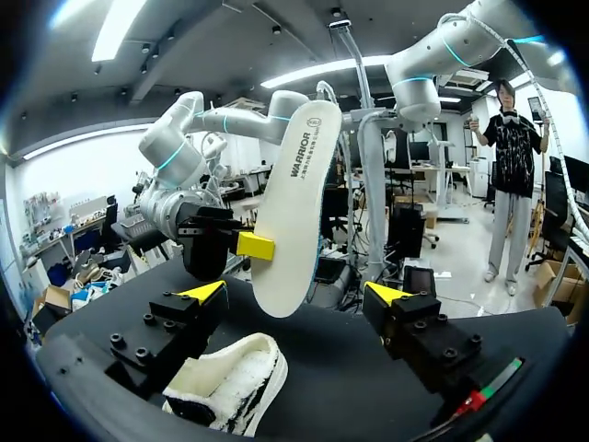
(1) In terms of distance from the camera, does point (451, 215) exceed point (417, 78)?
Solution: yes
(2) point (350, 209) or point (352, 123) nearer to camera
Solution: point (352, 123)
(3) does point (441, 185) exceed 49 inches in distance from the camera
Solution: yes
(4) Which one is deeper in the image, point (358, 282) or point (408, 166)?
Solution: point (358, 282)
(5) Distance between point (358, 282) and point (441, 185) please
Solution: ~106.1 inches
